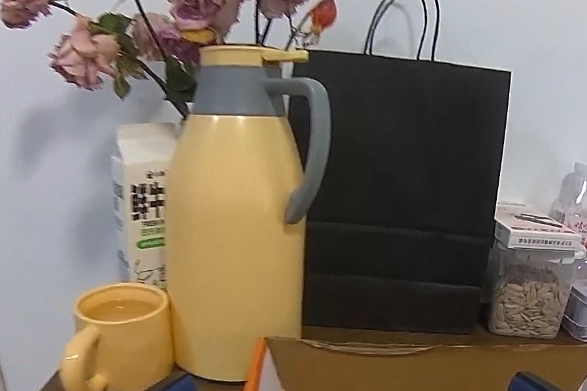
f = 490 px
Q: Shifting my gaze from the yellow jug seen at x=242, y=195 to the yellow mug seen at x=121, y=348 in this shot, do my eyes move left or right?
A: left
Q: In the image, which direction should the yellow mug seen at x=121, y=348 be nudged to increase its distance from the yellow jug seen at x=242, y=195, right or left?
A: left
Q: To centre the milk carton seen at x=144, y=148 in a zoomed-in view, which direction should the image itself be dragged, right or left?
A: right
